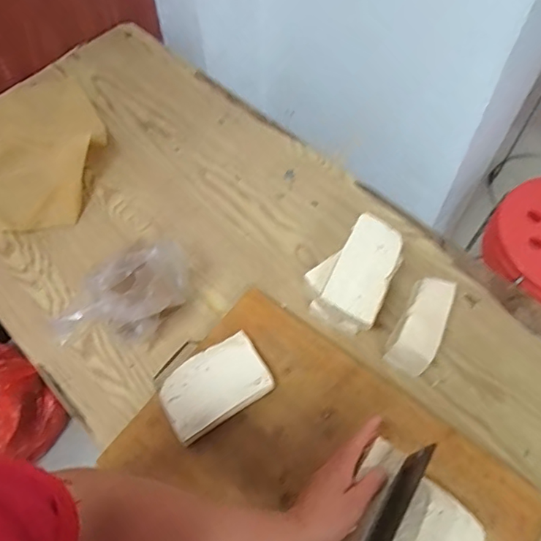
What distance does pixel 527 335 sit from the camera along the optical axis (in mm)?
728

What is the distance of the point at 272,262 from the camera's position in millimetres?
788

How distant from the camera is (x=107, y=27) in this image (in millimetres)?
1104

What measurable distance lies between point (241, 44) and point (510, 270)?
2.662 ft

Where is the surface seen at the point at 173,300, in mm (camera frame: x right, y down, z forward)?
(-141, 43, 717)

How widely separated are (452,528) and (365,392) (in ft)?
0.578

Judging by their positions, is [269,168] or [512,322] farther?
[269,168]

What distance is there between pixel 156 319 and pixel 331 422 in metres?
0.284

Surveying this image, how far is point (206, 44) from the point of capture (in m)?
1.171

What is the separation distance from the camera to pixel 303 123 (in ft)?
4.435

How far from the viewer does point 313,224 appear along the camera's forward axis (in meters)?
0.827

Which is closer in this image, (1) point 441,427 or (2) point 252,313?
(1) point 441,427

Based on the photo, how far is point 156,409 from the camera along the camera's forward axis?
660 millimetres

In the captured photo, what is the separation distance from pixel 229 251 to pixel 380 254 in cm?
24.6

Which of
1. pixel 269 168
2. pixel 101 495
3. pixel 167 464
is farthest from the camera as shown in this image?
pixel 269 168

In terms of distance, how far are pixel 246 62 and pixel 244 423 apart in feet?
3.076

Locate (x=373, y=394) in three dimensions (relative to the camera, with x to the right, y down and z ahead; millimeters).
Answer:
(136, 163, 668)

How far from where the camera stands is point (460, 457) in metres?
0.631

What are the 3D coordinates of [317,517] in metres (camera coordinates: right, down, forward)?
(0.046, 0.241, 0.497)

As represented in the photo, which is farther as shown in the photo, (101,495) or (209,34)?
(209,34)

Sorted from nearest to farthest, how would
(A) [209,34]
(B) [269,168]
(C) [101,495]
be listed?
1. (C) [101,495]
2. (B) [269,168]
3. (A) [209,34]

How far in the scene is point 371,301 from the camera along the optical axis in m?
0.659

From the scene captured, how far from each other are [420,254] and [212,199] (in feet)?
1.166
